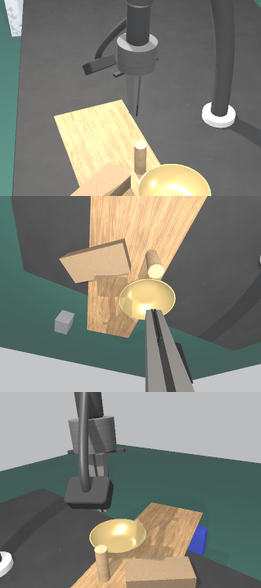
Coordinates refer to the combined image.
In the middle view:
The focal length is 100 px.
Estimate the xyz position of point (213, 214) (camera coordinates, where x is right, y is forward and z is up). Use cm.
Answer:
(15.9, 19.9, 15.3)

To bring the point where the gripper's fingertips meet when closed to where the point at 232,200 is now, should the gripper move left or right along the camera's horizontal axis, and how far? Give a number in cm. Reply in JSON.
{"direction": "right", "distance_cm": 15.9}

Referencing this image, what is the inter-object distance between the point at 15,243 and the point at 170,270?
169.9 cm

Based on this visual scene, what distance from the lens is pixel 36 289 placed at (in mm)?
1548

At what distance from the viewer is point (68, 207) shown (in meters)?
0.204

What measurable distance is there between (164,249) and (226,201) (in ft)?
0.408

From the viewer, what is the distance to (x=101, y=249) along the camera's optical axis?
0.688 feet

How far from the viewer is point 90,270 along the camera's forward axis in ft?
0.791

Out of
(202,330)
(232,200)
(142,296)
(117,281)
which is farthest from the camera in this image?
(202,330)

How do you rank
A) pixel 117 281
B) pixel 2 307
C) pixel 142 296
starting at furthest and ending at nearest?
pixel 2 307 > pixel 142 296 > pixel 117 281

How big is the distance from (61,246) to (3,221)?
1.452m

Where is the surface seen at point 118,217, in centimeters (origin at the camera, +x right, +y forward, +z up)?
(-2.5, 21.0, 15.5)

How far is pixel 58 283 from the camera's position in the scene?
323mm

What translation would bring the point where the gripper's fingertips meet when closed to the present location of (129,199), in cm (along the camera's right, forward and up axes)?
(-2.4, 8.2, 19.7)

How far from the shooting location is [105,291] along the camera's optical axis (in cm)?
33.3

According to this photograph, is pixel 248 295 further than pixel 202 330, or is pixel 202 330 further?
pixel 202 330

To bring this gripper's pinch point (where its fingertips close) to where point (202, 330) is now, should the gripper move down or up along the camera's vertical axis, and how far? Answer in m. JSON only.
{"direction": "down", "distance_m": 0.137}

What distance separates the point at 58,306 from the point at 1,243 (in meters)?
1.023

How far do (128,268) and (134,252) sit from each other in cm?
4.9

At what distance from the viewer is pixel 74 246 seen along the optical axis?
250 mm

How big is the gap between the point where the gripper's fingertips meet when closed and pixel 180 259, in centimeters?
20.8

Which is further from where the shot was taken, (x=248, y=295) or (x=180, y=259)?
(x=248, y=295)

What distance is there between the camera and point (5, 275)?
1.423 meters

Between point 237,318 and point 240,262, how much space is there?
0.803 ft

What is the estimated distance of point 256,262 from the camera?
0.822 ft

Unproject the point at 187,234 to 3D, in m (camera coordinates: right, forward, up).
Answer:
(0.122, 0.222, 0.128)
